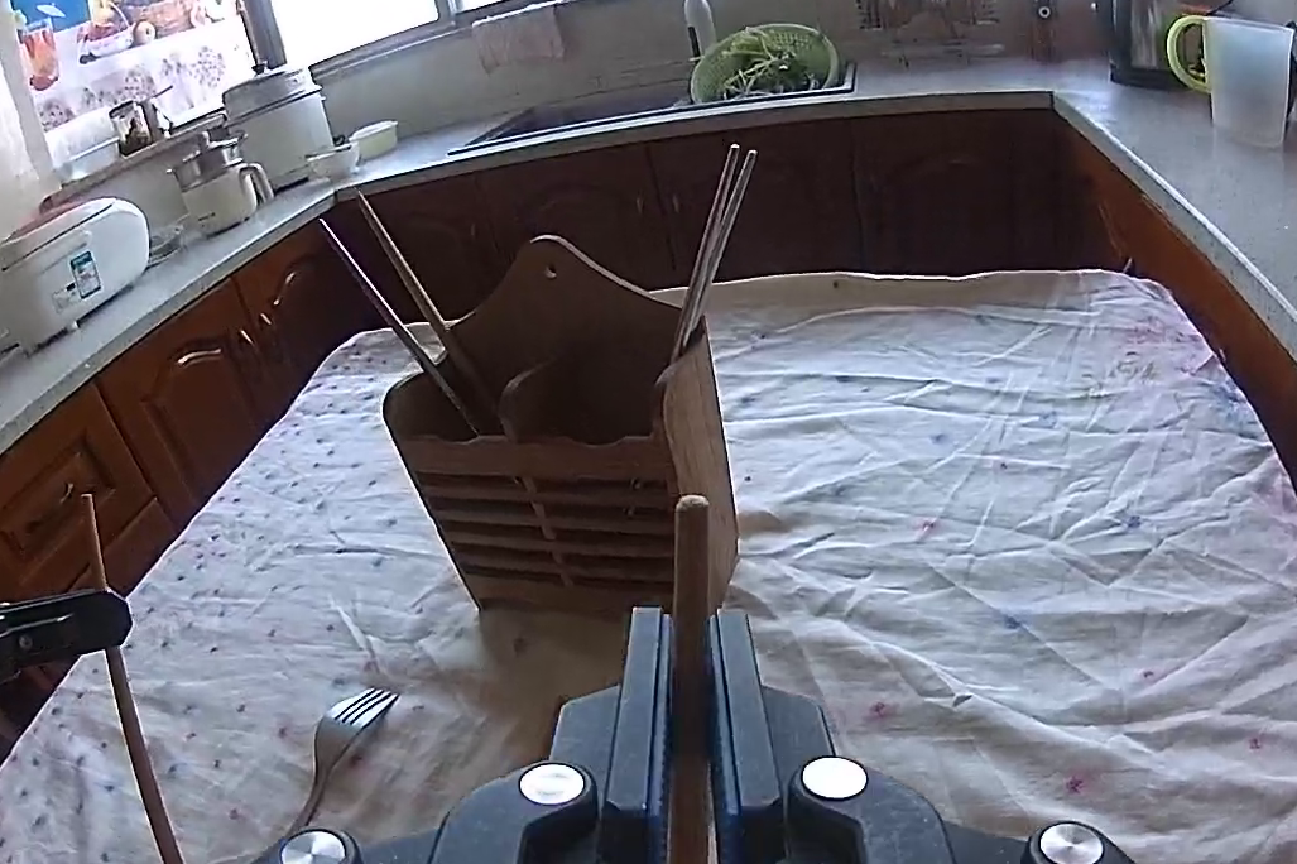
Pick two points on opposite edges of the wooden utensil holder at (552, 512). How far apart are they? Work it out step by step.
Physical size ≈ 18.8 cm
Opposite edges: (526, 246), (582, 612)
Size in pixels = sqrt((582 - 526)^2 + (612 - 246)^2) = 370 px
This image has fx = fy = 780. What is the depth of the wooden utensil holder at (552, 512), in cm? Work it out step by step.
Distance from the camera = focal length * physical size / size in pixels = 780 * 18.8 / 370 = 39.6 cm
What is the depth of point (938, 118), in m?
1.177
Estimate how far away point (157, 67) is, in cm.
165.6
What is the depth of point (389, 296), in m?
1.627
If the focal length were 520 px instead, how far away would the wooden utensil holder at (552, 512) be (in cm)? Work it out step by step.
Distance from the camera = focal length * physical size / size in pixels = 520 * 18.8 / 370 = 26.4 cm
